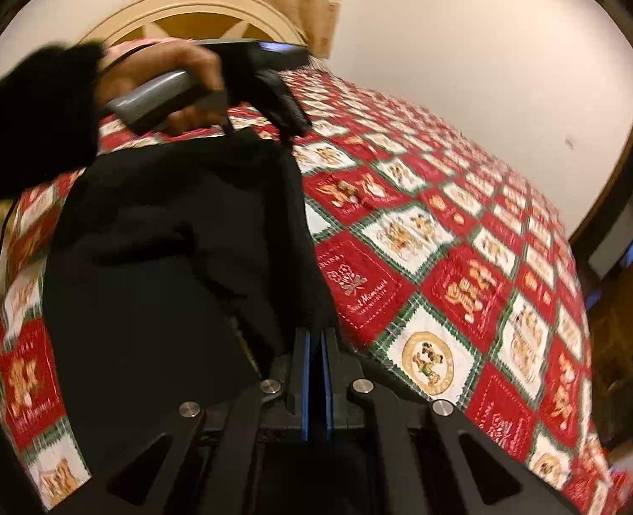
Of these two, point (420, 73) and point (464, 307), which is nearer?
point (464, 307)

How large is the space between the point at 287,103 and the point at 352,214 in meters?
0.141

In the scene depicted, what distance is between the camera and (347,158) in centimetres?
39.5

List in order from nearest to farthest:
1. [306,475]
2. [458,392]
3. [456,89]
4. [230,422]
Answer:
[230,422] → [306,475] → [458,392] → [456,89]

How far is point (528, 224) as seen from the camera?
0.456m

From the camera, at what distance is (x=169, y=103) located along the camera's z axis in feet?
0.512

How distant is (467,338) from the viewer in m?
0.200

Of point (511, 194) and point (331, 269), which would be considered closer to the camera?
point (331, 269)

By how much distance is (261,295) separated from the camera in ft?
0.555

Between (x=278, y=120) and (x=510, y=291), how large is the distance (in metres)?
0.343

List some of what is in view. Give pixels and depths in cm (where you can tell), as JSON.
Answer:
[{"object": "bedspread", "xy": [456, 272], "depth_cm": 26.1}, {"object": "cream headboard", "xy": [190, 14]}, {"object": "pants", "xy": [173, 251], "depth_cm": 18.7}]

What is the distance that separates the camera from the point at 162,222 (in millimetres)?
189

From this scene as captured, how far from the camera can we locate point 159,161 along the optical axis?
0.836 feet

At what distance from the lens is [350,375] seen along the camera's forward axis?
8.5cm

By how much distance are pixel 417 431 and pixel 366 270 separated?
0.584 ft

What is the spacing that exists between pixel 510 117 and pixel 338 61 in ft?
4.798

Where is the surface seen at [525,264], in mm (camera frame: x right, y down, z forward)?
(340, 7, 322)

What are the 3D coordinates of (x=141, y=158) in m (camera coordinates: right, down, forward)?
(-0.218, -0.127, 0.256)
